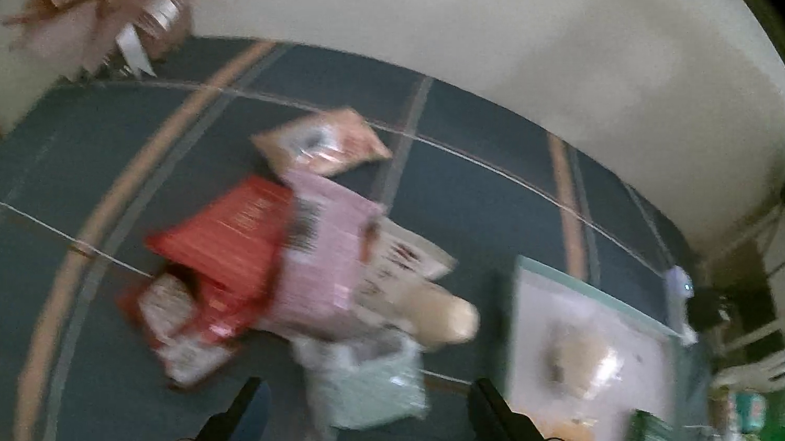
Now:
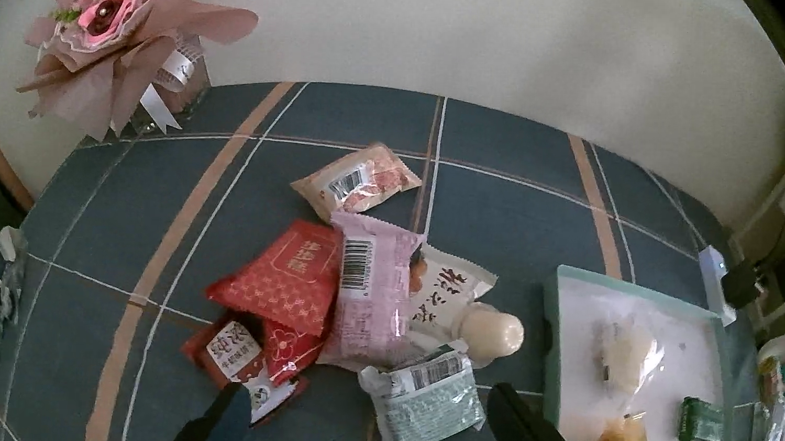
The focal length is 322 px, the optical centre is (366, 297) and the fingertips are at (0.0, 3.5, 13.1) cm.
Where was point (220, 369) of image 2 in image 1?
[152, 326]
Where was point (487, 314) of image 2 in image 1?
[439, 296]
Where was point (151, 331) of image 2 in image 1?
[90, 281]
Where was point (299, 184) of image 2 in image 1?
[259, 138]
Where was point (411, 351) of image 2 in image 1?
[353, 325]
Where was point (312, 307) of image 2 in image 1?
[254, 267]
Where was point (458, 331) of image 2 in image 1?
[405, 310]
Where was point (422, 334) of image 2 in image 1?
[366, 308]
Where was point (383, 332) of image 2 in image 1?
[325, 301]
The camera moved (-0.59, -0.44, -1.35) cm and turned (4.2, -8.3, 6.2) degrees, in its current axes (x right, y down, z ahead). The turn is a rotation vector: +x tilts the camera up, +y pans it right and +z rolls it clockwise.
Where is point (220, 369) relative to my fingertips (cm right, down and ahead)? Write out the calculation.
In image 1: (152, 326)
Lens distortion: too large to triangulate
Estimated depth ~ 19.5 cm
Right of the camera ~ -9.8 cm
Down from the camera ~ 4.8 cm
From the fingertips = (right, down, depth) - fingertips = (-9.8, 4.8, 19.5) - (0.0, 3.5, 13.1) = (-9.8, 1.3, 6.4) cm
Between the fingers? no
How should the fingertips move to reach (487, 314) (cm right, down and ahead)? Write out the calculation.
In image 1: (439, 296)
Lens distortion: small
With the camera's turn undone = (439, 296) rotated by (-4.2, 8.3, -6.2) degrees = (491, 309)
Parallax in y = 309 - 314 = -5 px, too small to triangulate
Estimated depth ~ 20.6 cm
Right of the camera ~ 8.2 cm
Down from the camera ~ 1.1 cm
From the fingertips = (right, down, depth) - fingertips = (8.2, 1.1, 20.6) - (0.0, 3.5, 13.1) = (8.2, -2.4, 7.5) cm
Between the fingers? no
